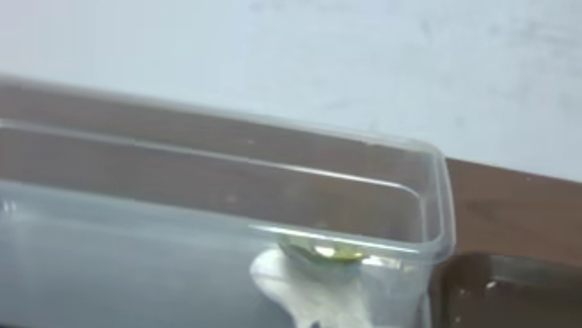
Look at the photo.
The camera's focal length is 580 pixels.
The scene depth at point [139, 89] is 661 millimetres.
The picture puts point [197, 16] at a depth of 609 millimetres.
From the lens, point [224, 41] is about 613 millimetres away.
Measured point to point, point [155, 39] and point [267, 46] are 120 millimetres apart.
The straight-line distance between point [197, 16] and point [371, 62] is 181 millimetres.
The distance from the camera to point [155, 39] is 633 millimetres.
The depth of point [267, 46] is 602 millimetres.
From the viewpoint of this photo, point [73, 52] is 663 millimetres away.
